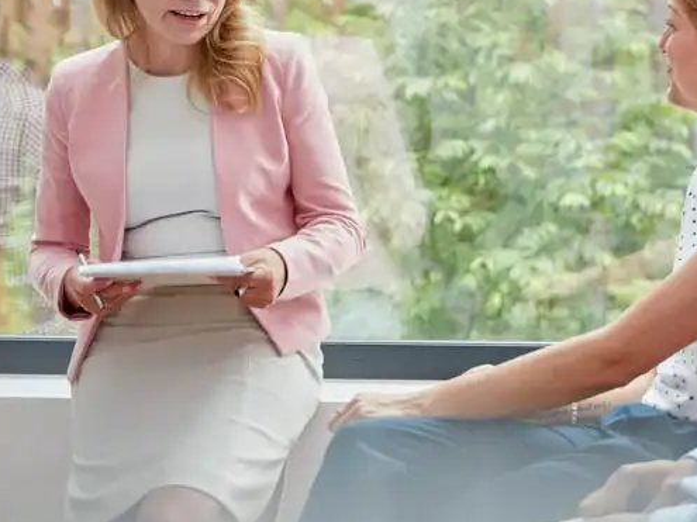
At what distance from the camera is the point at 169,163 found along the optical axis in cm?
239

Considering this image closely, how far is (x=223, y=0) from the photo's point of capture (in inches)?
93.1

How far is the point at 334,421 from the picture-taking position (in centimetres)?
208

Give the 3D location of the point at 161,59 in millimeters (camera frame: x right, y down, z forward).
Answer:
(-256, -277, 2431)

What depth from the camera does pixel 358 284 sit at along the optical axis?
9.34ft

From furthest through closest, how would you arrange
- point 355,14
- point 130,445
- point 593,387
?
1. point 355,14
2. point 130,445
3. point 593,387

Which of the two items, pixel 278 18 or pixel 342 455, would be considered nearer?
pixel 342 455

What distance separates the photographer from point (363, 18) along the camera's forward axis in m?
2.82

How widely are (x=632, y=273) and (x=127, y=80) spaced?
875 mm

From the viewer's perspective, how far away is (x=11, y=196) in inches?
115

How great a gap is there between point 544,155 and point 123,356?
789 mm

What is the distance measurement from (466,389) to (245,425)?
431 mm

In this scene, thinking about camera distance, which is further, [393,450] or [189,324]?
[189,324]

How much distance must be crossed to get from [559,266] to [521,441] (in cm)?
86

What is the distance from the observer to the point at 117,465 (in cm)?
233

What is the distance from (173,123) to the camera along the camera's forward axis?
239cm

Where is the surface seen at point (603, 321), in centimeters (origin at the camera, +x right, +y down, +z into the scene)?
(41, 10, 281)

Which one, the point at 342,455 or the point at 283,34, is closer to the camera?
the point at 342,455

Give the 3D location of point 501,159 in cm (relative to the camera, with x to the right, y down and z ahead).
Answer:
(25, -16, 280)

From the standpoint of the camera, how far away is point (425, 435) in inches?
79.0

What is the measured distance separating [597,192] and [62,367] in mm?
900

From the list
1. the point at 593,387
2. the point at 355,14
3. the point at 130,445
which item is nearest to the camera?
the point at 593,387

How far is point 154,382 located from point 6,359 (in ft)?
1.98
